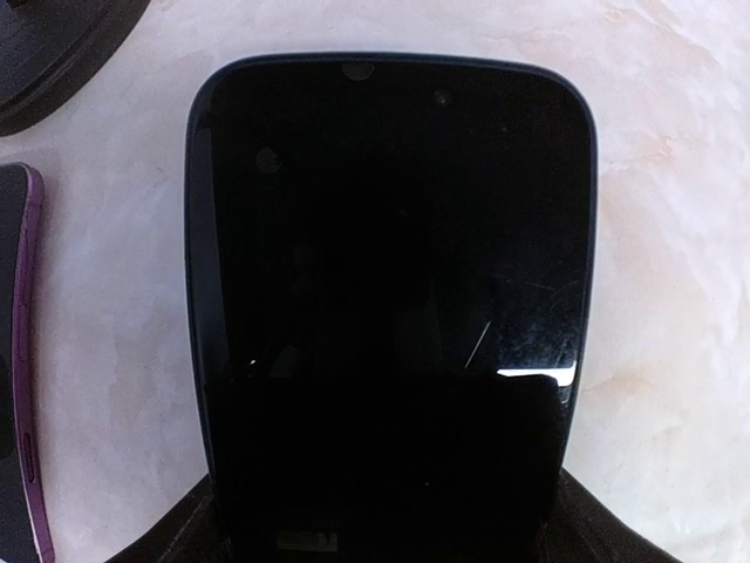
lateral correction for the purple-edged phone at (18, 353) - left
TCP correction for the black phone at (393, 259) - right 0.2 centimeters, up 6.0 centimeters
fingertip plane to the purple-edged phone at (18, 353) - 1.3 centimeters
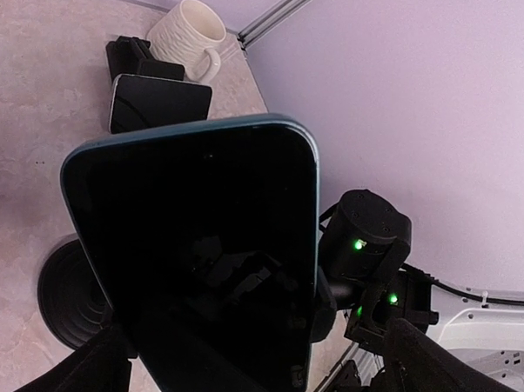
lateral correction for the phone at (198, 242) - left
